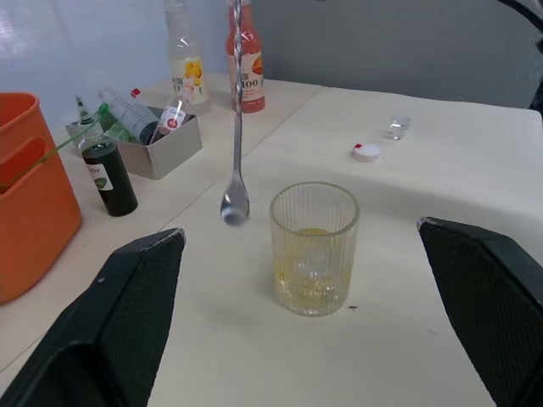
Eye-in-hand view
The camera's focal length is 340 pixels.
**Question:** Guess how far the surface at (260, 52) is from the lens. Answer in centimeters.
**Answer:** 62.7

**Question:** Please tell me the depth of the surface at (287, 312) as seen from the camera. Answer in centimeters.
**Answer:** 28.7

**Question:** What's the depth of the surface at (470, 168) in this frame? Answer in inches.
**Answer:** 17.4

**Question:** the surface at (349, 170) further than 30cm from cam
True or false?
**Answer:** True.

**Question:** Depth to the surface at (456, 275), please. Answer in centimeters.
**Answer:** 8.2

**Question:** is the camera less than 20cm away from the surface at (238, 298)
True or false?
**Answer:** False.

